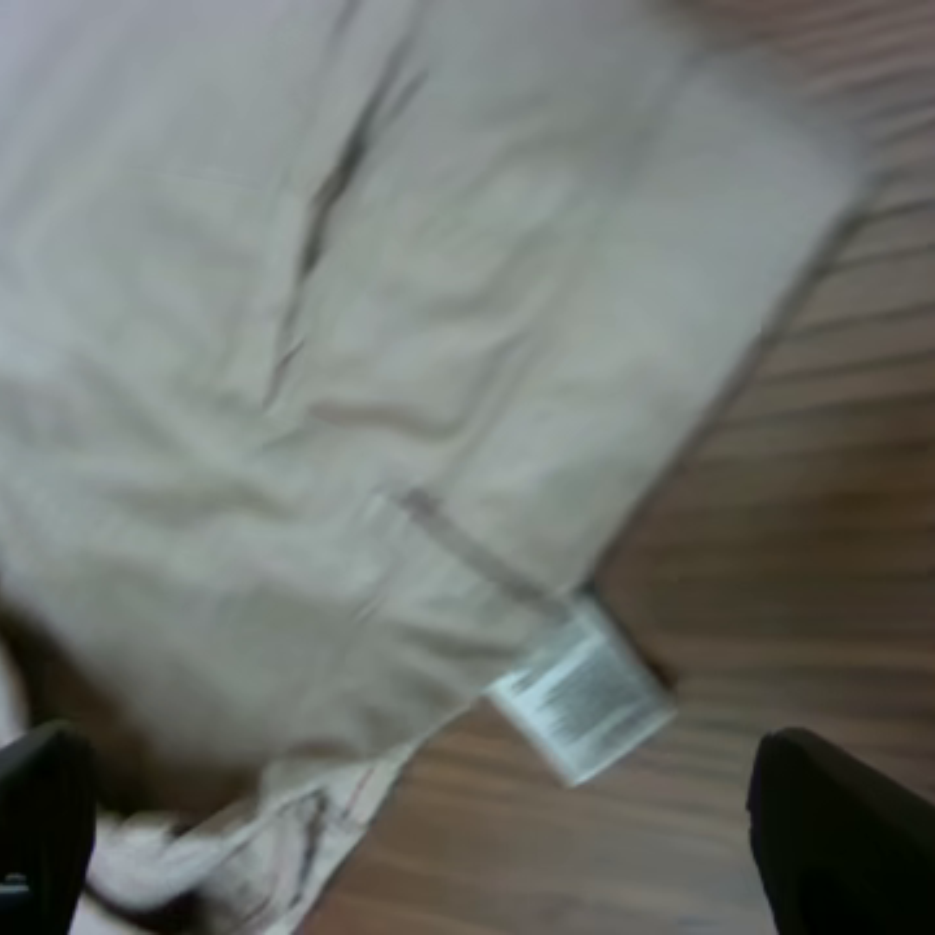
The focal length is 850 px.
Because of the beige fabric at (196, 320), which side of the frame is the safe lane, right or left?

right

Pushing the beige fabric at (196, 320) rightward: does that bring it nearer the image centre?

yes

